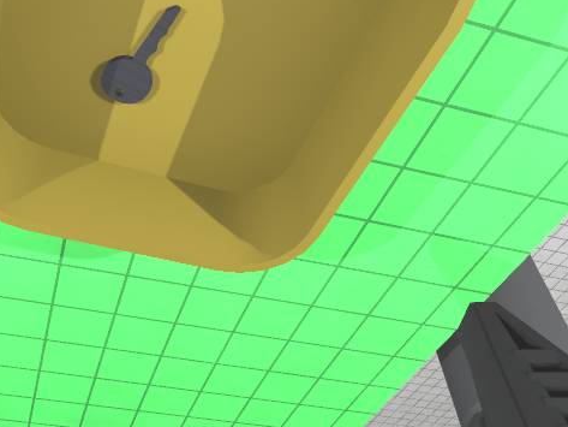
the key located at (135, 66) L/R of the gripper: Left
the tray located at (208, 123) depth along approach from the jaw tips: 14.6 cm
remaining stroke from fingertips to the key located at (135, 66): 14.3 cm
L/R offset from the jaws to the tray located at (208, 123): 0.8 cm to the right
